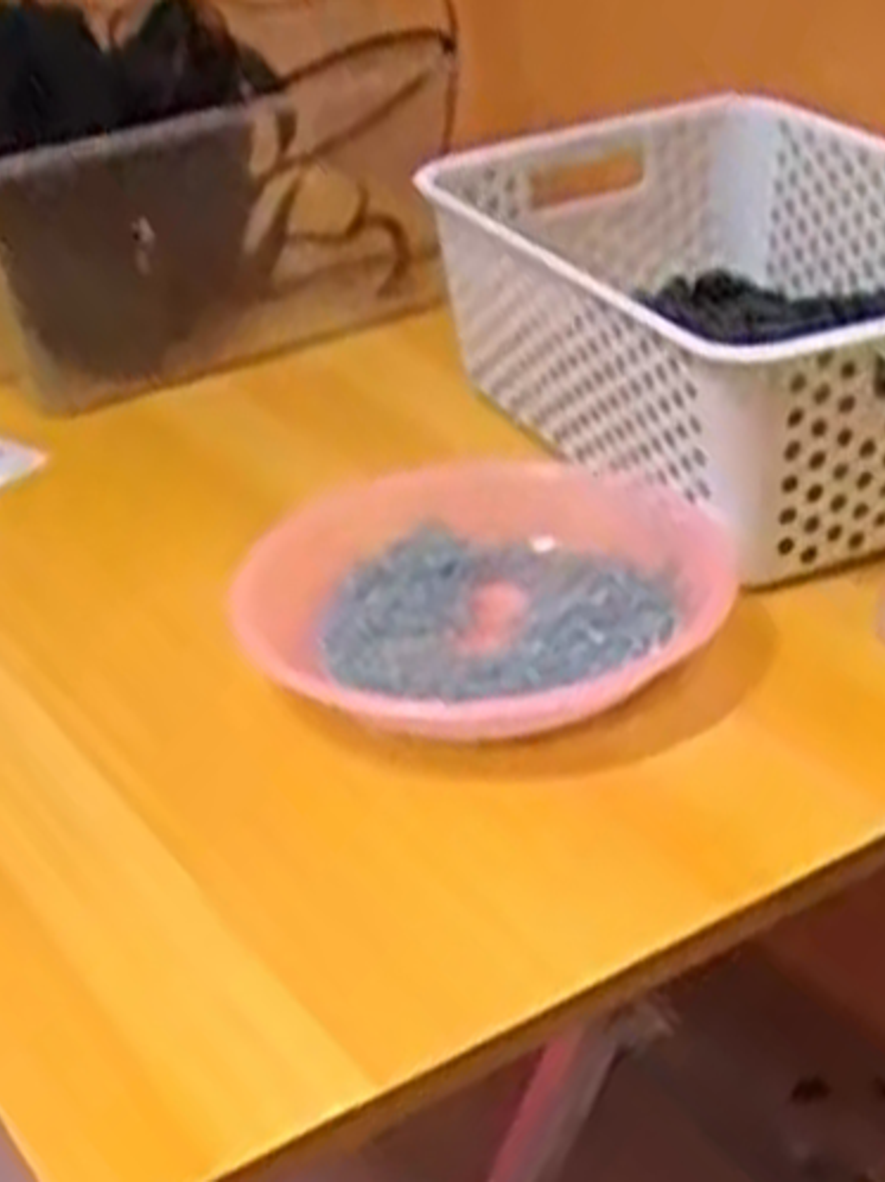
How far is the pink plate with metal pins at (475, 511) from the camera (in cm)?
75.4
